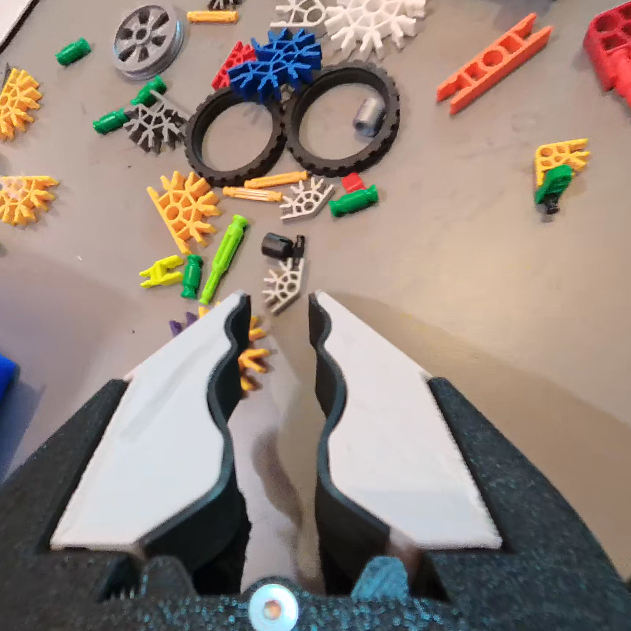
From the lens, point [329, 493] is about 6.9 centimeters away.
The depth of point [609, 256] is 13.7 centimeters.
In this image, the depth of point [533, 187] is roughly 14.7 centimeters.
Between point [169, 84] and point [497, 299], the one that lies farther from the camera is point [169, 84].
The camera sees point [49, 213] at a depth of 19.7 centimeters.
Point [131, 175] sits 19.0 centimeters from the camera.
